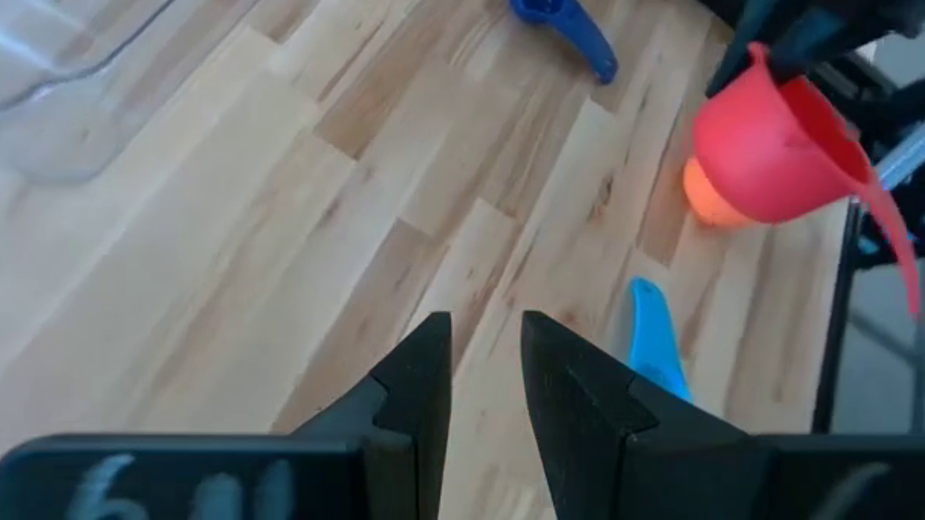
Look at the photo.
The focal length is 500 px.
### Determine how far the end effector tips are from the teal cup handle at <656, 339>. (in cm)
30.3 centimeters

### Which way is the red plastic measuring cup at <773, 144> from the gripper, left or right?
Right

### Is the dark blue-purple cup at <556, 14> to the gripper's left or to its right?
Right

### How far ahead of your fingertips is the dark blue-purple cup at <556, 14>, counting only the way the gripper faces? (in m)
0.373 meters

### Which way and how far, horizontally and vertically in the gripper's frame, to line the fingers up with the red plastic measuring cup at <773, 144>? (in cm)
Right: 13.5 centimeters, then up: 2.6 centimeters

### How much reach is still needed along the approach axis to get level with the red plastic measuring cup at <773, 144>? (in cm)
12.4 centimeters

